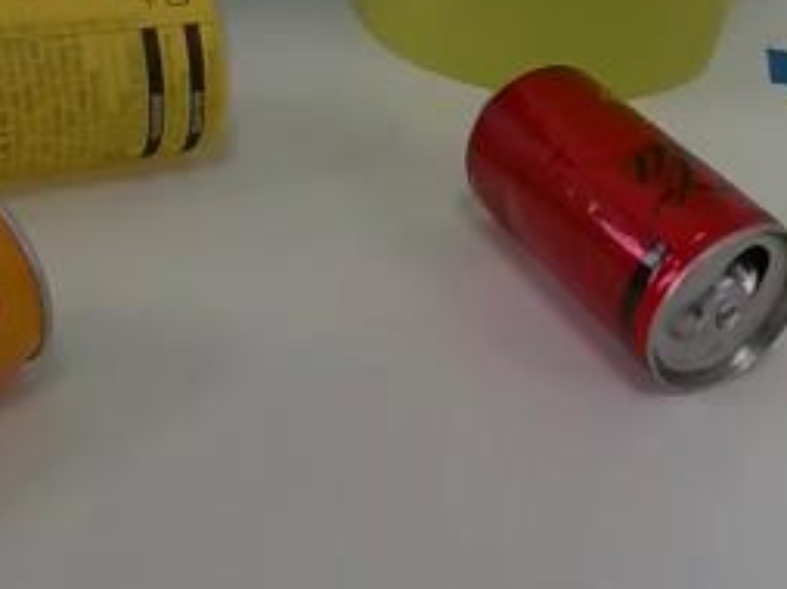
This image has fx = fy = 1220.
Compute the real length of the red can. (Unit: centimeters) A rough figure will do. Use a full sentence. At its longest, the red can measures roughly 11 centimetres.
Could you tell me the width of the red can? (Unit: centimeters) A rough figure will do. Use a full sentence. The real width of the red can is roughly 5 centimetres.
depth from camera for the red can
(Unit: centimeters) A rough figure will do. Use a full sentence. Judging by eye, the red can is 31 centimetres from the camera.
